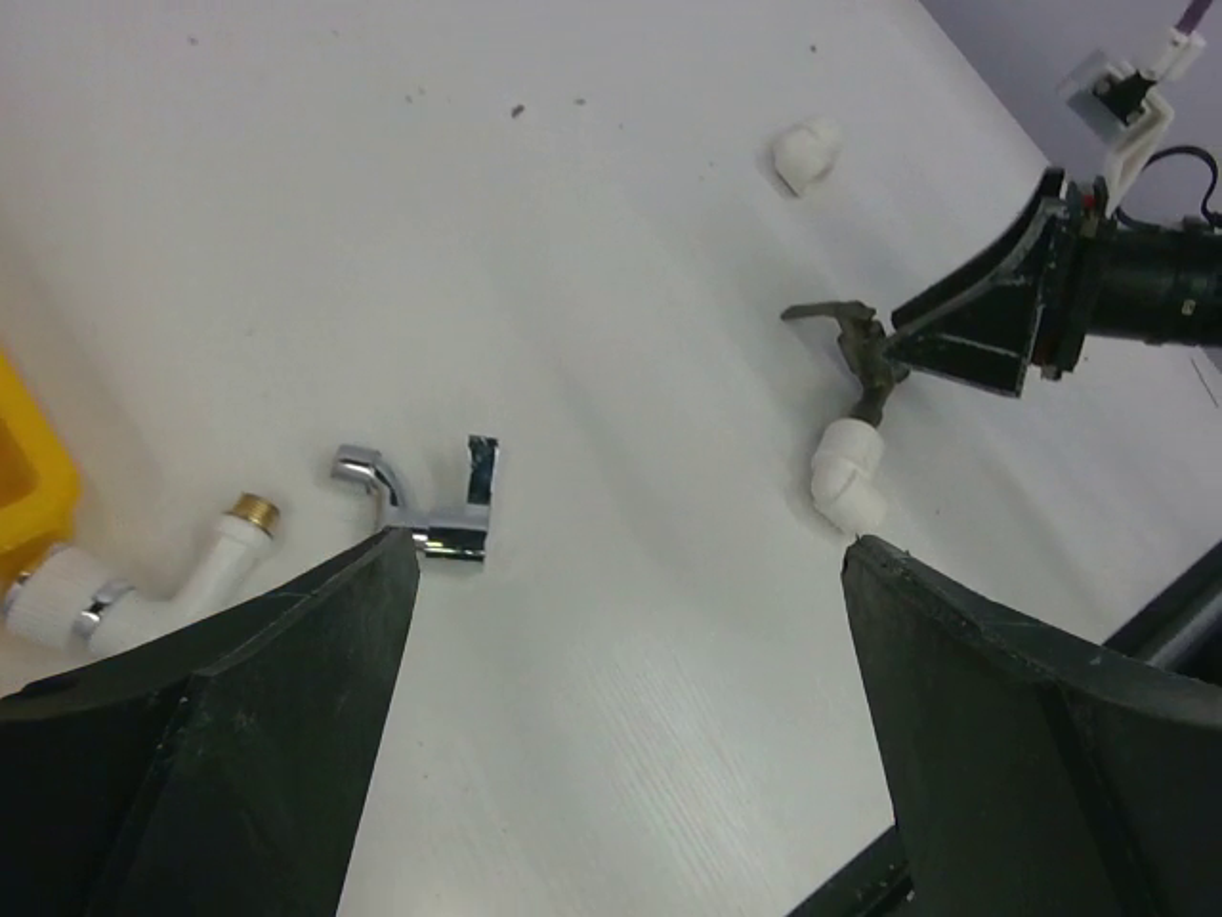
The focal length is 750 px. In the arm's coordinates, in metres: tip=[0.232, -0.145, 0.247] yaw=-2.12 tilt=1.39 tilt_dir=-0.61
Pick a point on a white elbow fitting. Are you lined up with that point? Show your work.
White elbow fitting: pixel (69, 602)
Where the gripper would land if lowered straight down: (477, 734)
Offset right in the picture ≈ -0.165 m
Offset up in the picture ≈ 0.033 m
Picture right, in the arm's axes = (cos(yaw), sin(yaw)) = (cos(-2.12), sin(-2.12)) = (-0.522, -0.853)
Picture up, in the arm's axes = (-sin(yaw), cos(yaw)) = (0.853, -0.522)
Move = offset right × picture right + offset up × picture up = -0.165 × (-0.522, -0.853) + 0.033 × (0.853, -0.522) = (0.114, 0.124) m
New position = tip + move = (0.232, -0.145) + (0.114, 0.124) = (0.346, -0.021) m
Length of the move = √(0.114² + 0.124²) = 0.168 m
Lined up (within 0.02 m)? 0.168 ≥ 0.02, so no
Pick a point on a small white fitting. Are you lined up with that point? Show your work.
Small white fitting: pixel (846, 459)
Where the gripper would land if lowered straight down: (477, 734)
Offset right in the picture ≈ 0.199 m
Offset up in the picture ≈ 0.162 m
Picture right, in the arm's axes = (cos(yaw), sin(yaw)) = (cos(-2.12), sin(-2.12)) = (-0.522, -0.853)
Picture up, in the arm's axes = (-sin(yaw), cos(yaw)) = (0.853, -0.522)
Move = offset right × picture right + offset up × picture up = 0.199 × (-0.522, -0.853) + 0.162 × (0.853, -0.522) = (0.034, -0.254) m
New position = tip + move = (0.232, -0.145) + (0.034, -0.254) = (0.266, -0.399) m
Length of the move = √(0.034² + (-0.254)²) = 0.256 m
Lined up (within 0.02 m)? 0.256 ≥ 0.02, so no
